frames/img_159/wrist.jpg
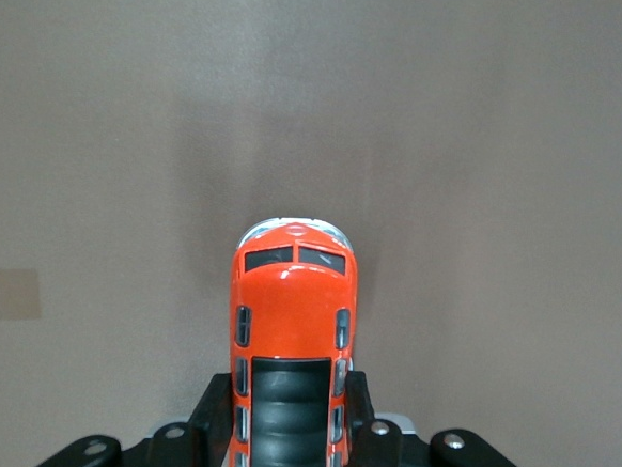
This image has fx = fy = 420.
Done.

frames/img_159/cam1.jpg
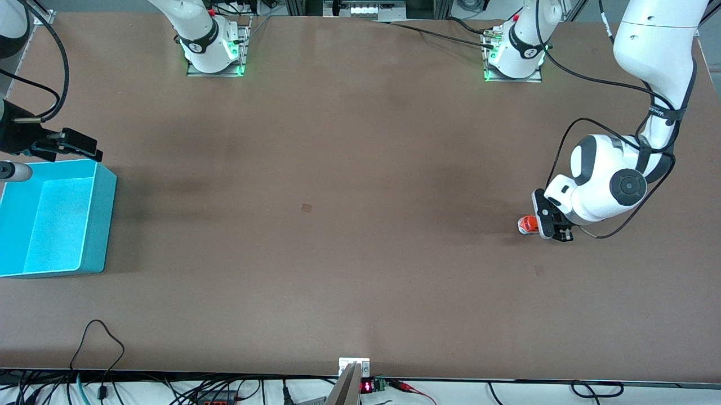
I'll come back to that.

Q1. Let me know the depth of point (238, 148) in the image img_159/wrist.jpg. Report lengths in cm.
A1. ~18.2 centimeters

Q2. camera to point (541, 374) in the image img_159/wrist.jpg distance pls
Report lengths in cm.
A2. ~20.6 centimeters

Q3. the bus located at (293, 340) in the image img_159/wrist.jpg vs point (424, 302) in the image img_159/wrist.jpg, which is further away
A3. Point (424, 302) in the image img_159/wrist.jpg

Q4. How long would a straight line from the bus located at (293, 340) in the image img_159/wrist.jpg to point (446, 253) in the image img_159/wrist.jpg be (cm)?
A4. ~9.3 centimeters

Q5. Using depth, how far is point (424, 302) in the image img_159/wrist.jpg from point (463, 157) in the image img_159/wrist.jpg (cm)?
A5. ~7.0 centimeters

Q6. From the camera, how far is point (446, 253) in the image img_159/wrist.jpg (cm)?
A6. ~19.5 centimeters

